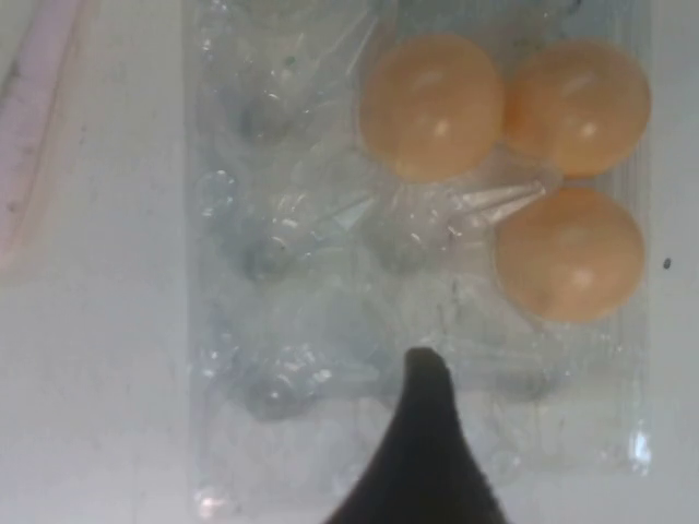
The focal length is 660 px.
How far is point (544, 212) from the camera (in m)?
0.226
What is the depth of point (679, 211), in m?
0.276
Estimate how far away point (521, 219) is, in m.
0.231
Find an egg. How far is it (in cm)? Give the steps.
Location: (433, 100)
Opposite edges: (431, 35), (431, 181)
Span in pixels = 181 − 35 = 146 px
Real span ≈ 4.7 cm
Depth = focal length × real span ÷ span in pixels = 660 × 4.7 ÷ 146 = 21.2 cm
